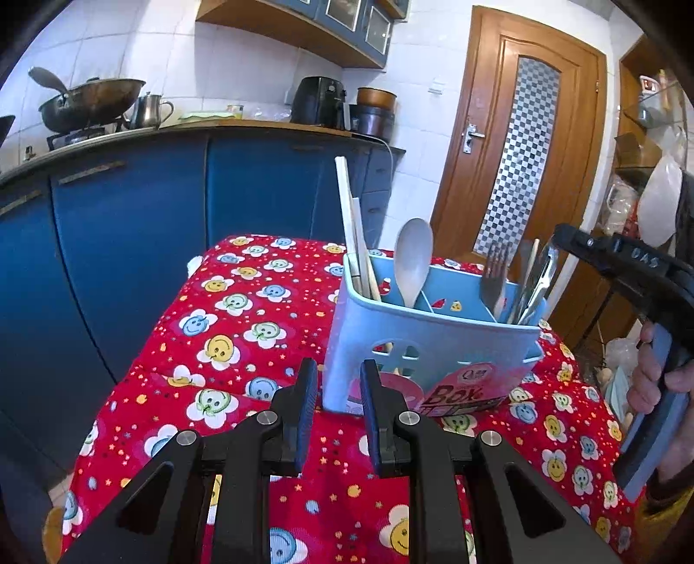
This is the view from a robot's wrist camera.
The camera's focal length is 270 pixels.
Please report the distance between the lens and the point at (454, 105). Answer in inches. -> I'd estimate 44.0 in.
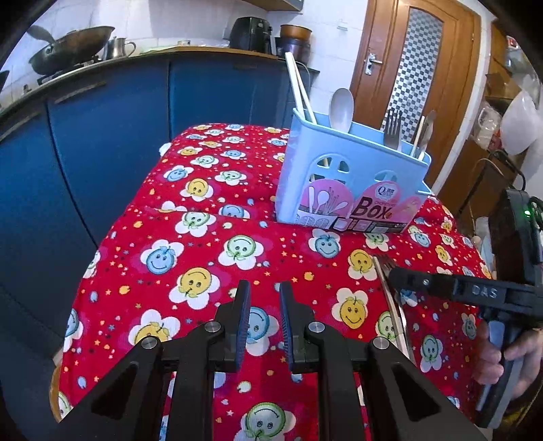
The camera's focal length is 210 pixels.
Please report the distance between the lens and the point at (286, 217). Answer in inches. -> I'd estimate 8.9 in.
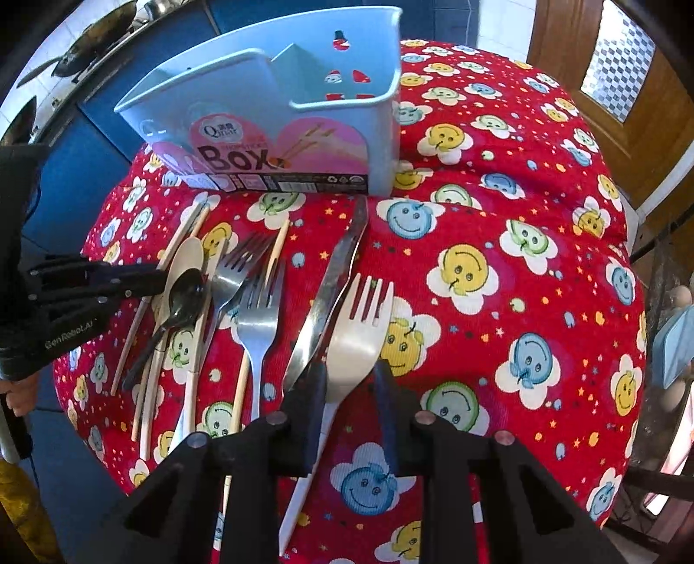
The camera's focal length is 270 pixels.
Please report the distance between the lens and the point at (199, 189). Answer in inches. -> I'd estimate 7.4 in.
